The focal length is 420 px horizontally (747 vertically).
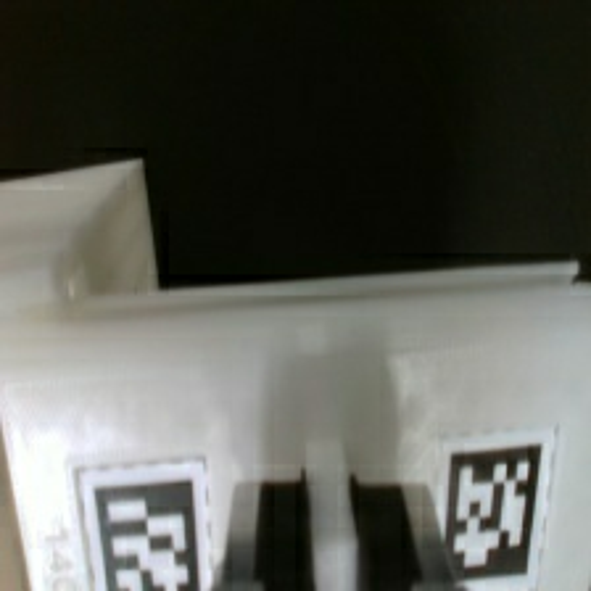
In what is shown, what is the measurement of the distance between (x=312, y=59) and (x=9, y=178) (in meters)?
0.09

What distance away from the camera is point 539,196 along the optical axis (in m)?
0.14

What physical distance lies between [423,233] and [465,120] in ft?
0.08

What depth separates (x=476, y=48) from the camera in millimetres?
126

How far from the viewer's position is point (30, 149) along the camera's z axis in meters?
0.12

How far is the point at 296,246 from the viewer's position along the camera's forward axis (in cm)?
13.6

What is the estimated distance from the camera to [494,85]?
129mm

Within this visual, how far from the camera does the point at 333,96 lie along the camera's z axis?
0.13 meters

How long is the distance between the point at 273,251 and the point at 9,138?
0.08m

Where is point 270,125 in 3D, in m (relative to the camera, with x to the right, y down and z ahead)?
(-0.009, -0.029, 0.128)

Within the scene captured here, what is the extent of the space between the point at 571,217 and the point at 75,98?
0.16 m

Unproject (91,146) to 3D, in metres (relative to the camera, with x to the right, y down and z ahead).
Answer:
(-0.063, -0.024, 0.126)

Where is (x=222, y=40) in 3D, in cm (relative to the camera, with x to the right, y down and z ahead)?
(-2.2, -4.1, 12.2)

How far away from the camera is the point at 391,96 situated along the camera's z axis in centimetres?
12.8

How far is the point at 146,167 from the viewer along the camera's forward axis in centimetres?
12.8

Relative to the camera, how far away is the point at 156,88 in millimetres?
124

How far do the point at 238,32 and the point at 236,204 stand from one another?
2.9cm
